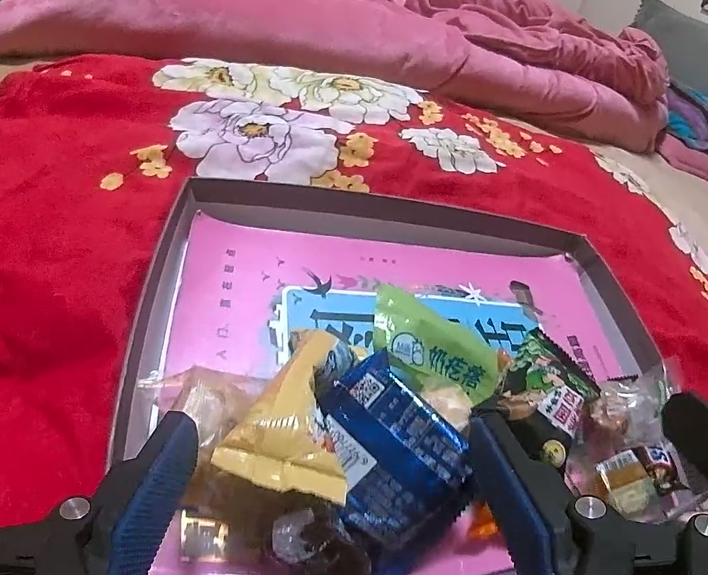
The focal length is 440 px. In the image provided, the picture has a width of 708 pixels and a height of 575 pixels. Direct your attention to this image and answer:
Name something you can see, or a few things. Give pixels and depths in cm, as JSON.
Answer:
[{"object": "snacks", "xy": [389, 441], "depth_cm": 14.9}, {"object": "shallow tray", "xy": [155, 278], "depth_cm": 19.7}]

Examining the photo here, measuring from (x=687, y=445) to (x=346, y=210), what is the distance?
0.775 ft

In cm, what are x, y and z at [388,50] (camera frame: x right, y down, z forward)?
(5.2, -34.1, 56.4)

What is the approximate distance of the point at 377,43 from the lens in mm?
561

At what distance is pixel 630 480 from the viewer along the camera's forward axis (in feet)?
0.561

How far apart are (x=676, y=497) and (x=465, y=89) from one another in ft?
2.000

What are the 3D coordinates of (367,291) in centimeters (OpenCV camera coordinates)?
(0.8, 0.2, 25.9)

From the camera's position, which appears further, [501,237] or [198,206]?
[501,237]

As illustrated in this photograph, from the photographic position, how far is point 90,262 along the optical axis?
21.4 centimetres

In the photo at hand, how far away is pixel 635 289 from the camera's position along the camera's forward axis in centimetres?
32.9

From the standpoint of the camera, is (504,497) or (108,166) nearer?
(504,497)

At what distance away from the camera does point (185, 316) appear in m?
0.211

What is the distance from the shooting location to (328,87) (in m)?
0.472

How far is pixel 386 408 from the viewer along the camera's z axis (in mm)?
154

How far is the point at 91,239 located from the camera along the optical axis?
0.228m

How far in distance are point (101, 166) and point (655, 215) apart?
0.604 metres

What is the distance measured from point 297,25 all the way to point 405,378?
54.2 centimetres

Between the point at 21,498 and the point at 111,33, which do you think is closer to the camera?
the point at 21,498
